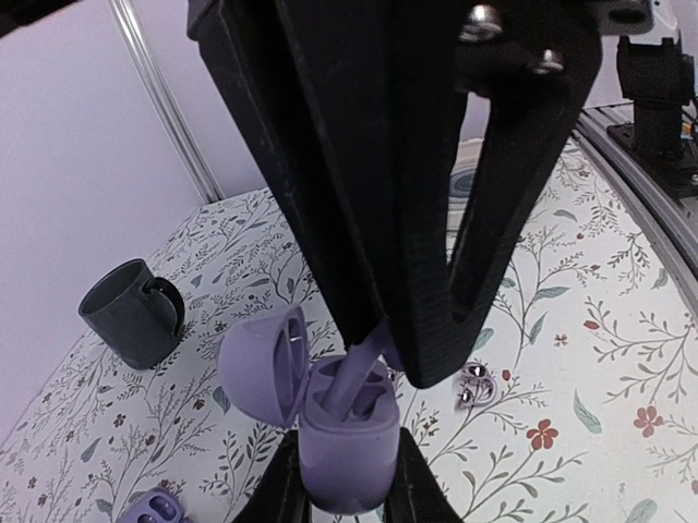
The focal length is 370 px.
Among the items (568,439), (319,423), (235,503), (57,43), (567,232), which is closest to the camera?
(319,423)

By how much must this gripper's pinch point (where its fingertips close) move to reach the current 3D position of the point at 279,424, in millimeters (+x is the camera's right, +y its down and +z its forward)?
(-13, -20, -29)

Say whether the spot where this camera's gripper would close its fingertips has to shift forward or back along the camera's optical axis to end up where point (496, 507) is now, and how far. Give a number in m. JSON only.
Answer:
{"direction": "forward", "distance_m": 0.052}

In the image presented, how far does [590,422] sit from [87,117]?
74.9cm

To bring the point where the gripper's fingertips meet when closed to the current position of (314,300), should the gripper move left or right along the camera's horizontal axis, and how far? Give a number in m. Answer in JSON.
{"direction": "left", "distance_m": 0.029}

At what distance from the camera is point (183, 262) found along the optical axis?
1.757 ft

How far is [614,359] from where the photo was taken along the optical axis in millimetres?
182

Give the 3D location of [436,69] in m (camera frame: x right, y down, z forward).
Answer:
(0.010, -0.021, 0.038)

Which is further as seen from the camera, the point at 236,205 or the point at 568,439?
the point at 236,205

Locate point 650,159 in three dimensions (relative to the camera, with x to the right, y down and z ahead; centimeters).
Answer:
(34.0, -10.8, 30.9)

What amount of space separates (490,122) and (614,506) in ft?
0.61

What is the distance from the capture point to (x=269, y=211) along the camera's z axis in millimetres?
567

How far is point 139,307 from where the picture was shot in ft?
1.02

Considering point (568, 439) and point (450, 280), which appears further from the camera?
point (568, 439)

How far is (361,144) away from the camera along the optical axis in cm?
4.4

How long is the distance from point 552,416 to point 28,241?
0.62 meters

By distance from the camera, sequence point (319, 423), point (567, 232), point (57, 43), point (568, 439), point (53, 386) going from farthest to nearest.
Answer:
point (57, 43) > point (53, 386) > point (567, 232) > point (568, 439) > point (319, 423)

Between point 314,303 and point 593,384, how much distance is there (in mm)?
241

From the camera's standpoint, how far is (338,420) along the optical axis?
65 mm

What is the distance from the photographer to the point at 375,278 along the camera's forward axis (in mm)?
57

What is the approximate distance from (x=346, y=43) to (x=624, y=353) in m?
0.24

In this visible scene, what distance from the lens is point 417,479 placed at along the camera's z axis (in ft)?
0.22

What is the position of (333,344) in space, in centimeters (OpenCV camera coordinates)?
(-1.0, 7.0, 28.7)

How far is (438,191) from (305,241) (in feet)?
0.10

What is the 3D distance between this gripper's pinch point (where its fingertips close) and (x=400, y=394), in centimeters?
14.3

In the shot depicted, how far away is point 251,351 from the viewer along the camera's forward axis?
0.238 ft

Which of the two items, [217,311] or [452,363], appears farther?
[217,311]
